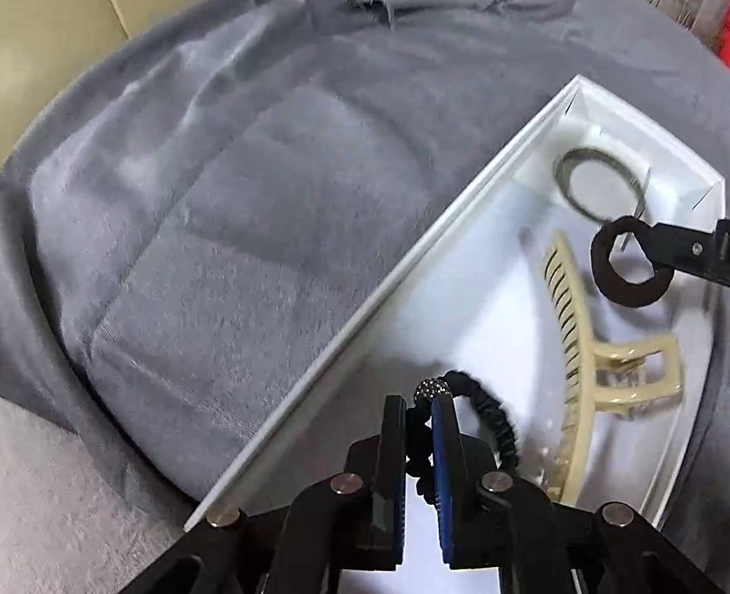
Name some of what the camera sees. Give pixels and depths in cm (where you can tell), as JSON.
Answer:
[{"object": "beige sofa", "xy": [28, 13]}, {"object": "silver bangle", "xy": [573, 173]}, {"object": "black beaded hair tie", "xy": [493, 414]}, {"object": "dark brown hair tie", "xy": [631, 297]}, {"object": "grey cloth", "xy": [233, 225], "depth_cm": 20.3}, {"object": "white box", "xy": [387, 302], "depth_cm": 14.4}]

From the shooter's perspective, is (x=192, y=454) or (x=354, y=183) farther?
(x=354, y=183)

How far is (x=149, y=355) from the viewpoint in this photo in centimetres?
17.9

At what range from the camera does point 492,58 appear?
0.303 metres

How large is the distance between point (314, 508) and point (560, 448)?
0.348 feet

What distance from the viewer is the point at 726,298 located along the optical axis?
175mm

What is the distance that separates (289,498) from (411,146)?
201mm

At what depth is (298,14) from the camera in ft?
0.985

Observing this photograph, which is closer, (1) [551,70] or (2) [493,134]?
(2) [493,134]

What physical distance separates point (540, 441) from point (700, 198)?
22.6 centimetres

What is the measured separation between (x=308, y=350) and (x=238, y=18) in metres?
0.320

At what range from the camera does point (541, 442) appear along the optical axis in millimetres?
146

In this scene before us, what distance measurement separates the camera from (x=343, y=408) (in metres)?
0.156

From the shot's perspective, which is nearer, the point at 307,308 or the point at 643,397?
the point at 643,397

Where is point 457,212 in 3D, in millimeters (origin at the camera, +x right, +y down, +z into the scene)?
(38, -35, 158)

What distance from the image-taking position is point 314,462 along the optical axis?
0.146 meters

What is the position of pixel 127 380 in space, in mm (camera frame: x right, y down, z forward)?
(-127, 42, 179)

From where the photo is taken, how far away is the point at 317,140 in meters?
0.230
